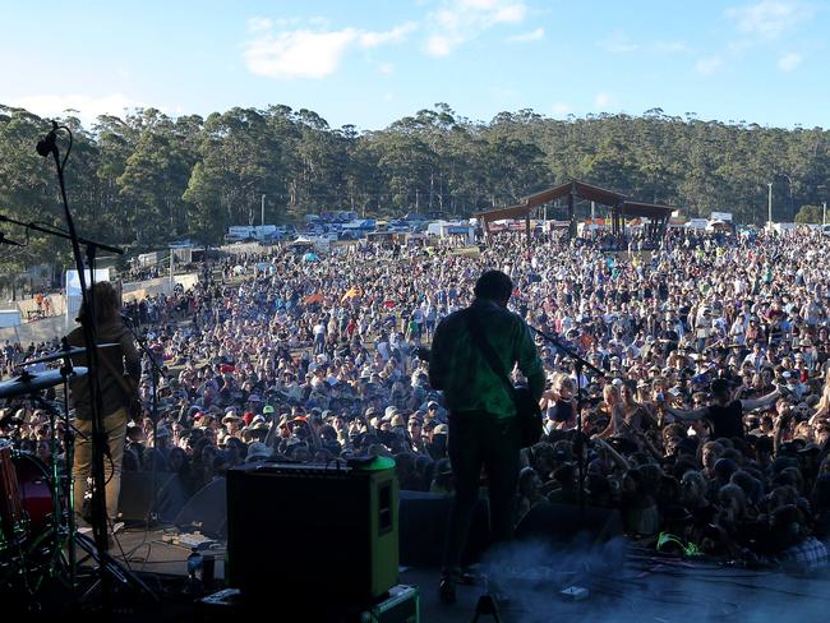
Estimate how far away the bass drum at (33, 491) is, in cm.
416.4
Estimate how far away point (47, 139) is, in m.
3.604
